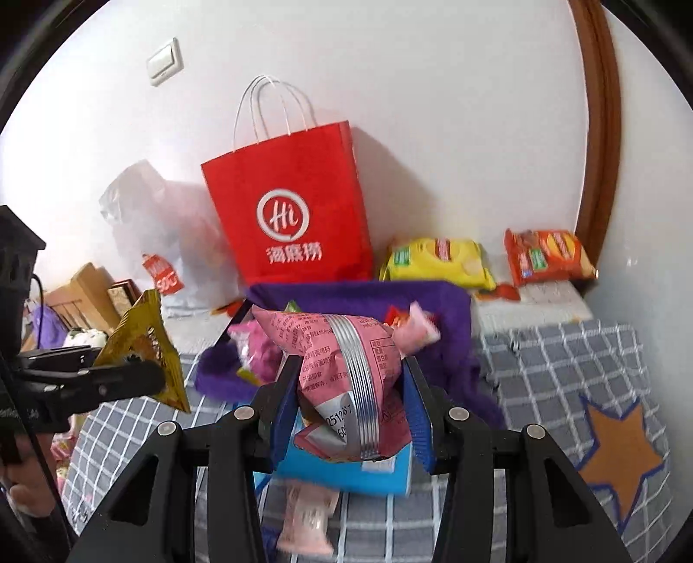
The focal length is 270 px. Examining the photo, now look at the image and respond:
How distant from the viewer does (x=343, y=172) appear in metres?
0.325

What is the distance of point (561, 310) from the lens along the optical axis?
0.334 metres

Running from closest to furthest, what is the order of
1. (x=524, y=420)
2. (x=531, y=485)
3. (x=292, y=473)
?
1. (x=531, y=485)
2. (x=292, y=473)
3. (x=524, y=420)

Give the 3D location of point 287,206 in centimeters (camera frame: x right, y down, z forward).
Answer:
(-9.4, -13.0, 36.9)

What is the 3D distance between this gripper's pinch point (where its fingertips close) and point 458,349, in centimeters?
19.4

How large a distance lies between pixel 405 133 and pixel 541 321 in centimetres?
36.4

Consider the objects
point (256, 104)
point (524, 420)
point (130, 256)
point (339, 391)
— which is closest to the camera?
point (339, 391)

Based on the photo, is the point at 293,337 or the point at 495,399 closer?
the point at 293,337

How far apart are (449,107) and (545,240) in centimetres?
29.6

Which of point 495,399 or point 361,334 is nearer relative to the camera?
point 361,334

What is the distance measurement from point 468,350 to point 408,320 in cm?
8.7

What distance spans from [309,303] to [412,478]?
1.020ft

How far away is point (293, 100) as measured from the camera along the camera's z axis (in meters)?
0.347

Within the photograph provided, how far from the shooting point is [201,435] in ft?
0.222

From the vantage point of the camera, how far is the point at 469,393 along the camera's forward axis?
0.235m

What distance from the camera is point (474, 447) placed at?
0.200ft

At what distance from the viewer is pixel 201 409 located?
0.300 m

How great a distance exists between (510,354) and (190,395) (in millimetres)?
445

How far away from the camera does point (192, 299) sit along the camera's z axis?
1.490 ft

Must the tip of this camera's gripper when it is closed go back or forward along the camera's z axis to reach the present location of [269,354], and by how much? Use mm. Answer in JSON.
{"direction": "forward", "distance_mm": 159}

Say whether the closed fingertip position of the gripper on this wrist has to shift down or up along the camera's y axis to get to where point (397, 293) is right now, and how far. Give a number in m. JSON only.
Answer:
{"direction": "up", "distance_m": 0.039}

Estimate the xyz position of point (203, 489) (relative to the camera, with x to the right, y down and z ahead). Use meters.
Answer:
(-0.170, 0.222, 0.209)

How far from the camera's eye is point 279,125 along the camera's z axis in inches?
14.88

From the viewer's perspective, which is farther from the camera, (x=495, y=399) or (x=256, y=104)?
(x=256, y=104)

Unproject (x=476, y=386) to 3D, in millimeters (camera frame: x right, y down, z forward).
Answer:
(131, 96, 249)

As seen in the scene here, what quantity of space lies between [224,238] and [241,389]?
0.310 metres

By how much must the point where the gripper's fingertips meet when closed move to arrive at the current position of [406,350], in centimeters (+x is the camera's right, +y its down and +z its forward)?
(6.5, 3.0, 18.4)
